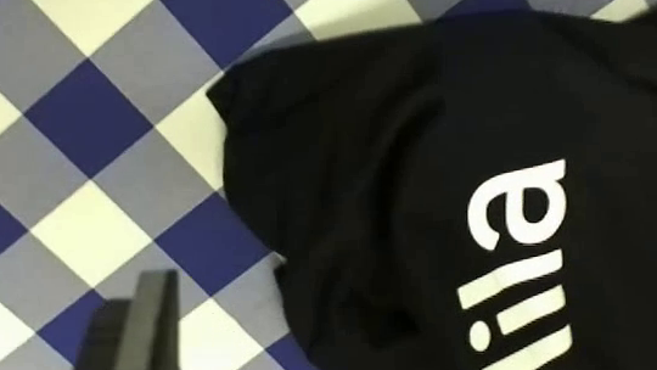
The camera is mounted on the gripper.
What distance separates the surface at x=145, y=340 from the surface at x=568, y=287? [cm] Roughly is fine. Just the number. 30
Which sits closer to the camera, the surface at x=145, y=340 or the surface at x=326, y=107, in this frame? surface at x=145, y=340
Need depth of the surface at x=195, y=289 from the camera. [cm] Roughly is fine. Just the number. 44
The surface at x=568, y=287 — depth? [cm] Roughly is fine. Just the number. 40
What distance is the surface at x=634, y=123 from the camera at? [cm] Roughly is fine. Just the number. 38
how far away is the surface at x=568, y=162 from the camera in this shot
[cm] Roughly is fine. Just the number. 38
